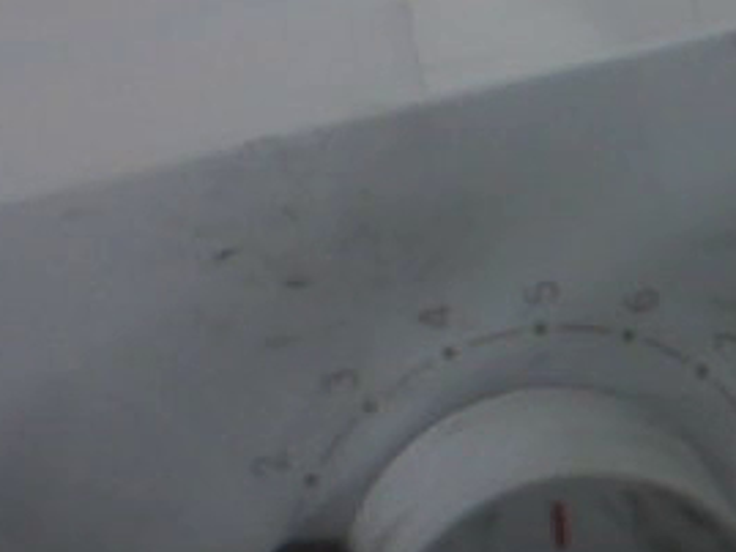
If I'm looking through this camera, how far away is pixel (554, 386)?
12.5 centimeters
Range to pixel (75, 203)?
11.7 centimeters
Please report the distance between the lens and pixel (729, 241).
12.4 centimeters
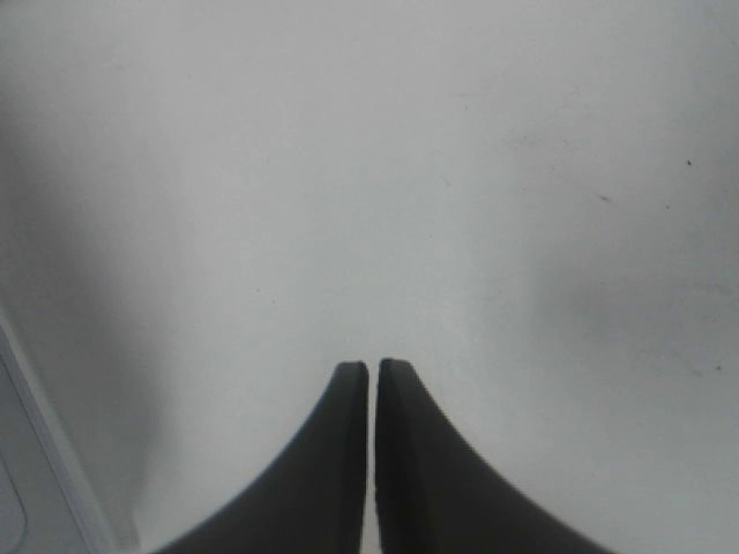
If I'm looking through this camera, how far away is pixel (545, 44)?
20.7 centimeters
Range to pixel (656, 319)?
19.7 centimeters
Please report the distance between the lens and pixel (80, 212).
29.5 centimeters
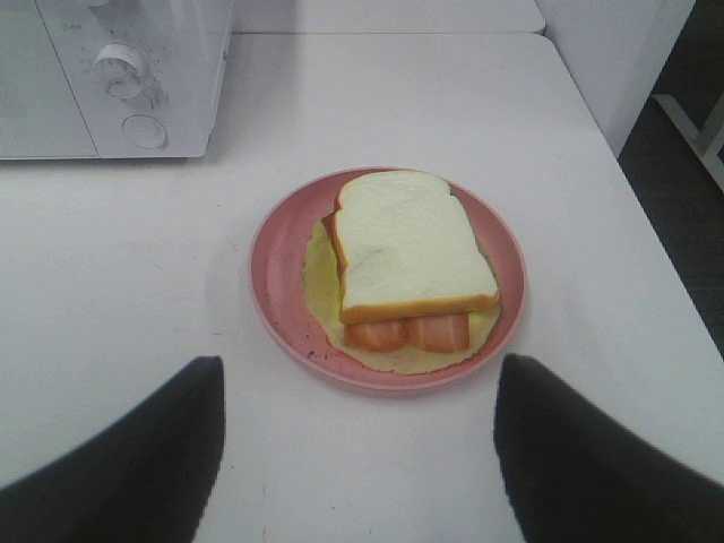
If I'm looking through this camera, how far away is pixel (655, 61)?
51.9 centimeters
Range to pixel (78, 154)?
50.1 centimeters
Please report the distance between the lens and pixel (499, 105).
60.7 centimeters
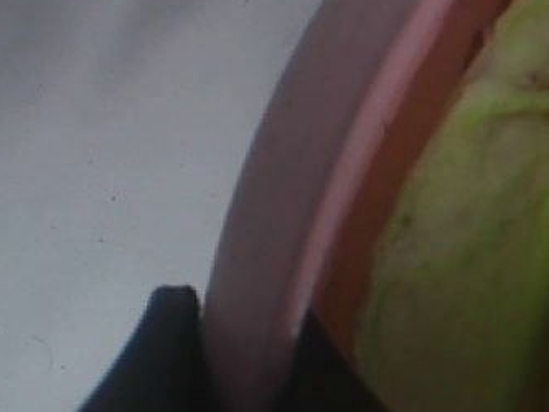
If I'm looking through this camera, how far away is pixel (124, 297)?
26.7 centimeters
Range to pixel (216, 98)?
26.0 centimeters
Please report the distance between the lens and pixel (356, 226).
11.8 centimeters
